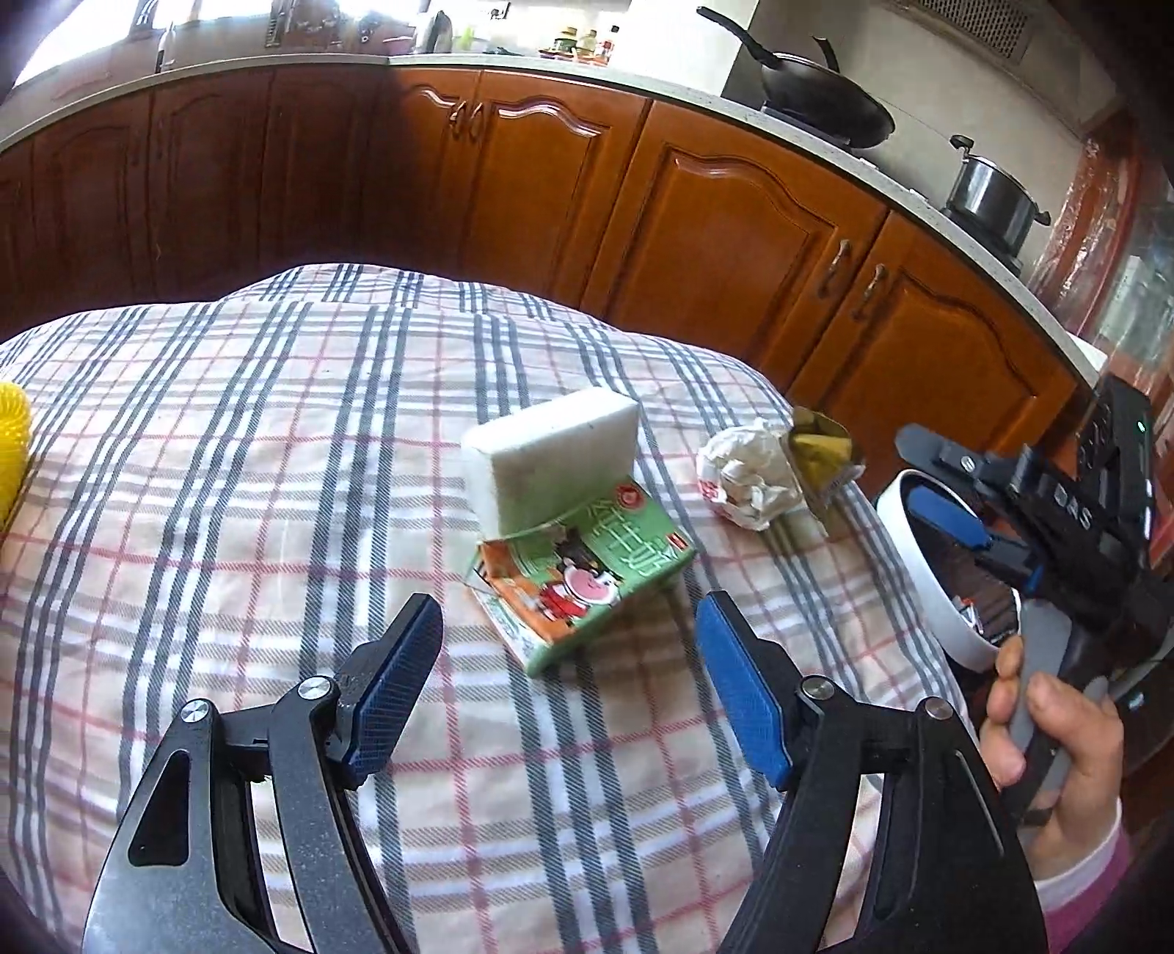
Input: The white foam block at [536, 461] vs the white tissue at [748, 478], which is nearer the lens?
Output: the white foam block
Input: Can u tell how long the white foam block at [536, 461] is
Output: 3.1 inches
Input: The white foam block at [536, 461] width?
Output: 1.8 inches
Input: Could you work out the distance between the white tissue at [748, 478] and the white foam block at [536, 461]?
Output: 5.0 inches
